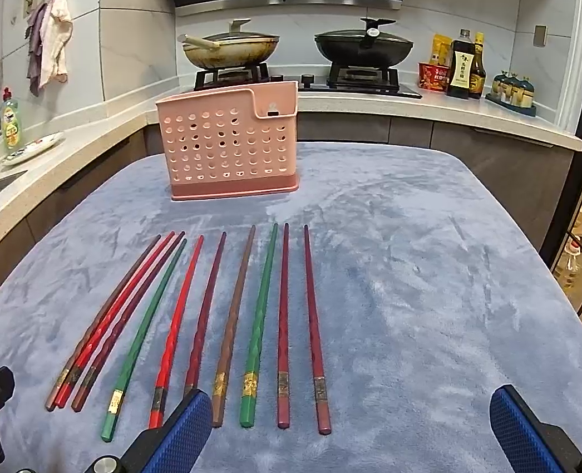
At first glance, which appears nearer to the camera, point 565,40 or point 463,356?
point 463,356

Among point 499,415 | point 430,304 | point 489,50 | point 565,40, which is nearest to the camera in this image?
point 499,415

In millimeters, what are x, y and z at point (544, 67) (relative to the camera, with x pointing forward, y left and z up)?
(926, -888, 702)

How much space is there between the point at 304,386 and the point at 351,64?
1.038 metres

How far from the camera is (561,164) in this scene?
84.5 centimetres

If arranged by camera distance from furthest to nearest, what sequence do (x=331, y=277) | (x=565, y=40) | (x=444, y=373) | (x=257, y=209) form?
(x=565, y=40), (x=257, y=209), (x=331, y=277), (x=444, y=373)

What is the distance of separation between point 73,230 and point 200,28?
1193 millimetres

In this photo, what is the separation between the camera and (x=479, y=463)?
0.472 ft

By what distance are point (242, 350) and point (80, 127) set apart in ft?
3.159

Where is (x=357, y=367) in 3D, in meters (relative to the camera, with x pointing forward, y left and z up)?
(0.217, -0.044, -0.088)

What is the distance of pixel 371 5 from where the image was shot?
44.19 inches

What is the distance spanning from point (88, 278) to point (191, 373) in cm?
20.5

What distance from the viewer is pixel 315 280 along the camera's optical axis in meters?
0.300

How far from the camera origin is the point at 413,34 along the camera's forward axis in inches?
47.31

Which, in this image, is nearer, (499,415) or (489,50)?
(499,415)

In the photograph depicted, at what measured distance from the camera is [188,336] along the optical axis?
256mm

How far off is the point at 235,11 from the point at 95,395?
1.457 metres

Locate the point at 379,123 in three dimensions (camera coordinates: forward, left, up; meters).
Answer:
(0.872, -0.224, 0.310)

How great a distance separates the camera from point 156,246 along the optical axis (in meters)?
0.378

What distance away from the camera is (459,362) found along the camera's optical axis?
21.0 centimetres

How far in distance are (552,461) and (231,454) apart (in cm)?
17.2

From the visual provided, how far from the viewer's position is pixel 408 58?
4.127ft

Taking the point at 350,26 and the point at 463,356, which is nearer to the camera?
the point at 463,356
